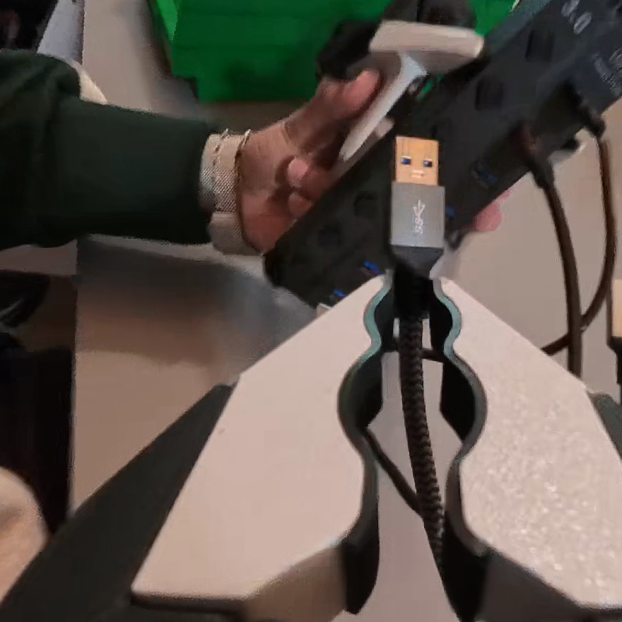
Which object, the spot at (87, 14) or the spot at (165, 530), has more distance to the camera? The spot at (87, 14)
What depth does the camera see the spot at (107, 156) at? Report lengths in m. 0.336 m
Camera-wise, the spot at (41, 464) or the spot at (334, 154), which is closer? The spot at (334, 154)
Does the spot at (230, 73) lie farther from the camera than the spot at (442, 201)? Yes
